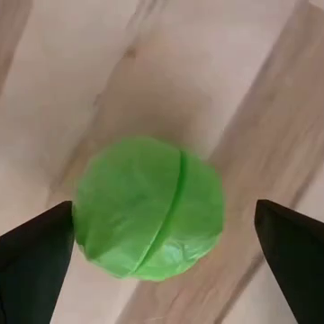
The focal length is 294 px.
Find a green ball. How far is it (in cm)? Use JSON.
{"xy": [149, 207], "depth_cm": 9.1}
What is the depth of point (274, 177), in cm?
12.0
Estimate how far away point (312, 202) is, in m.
0.121
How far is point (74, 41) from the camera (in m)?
0.112
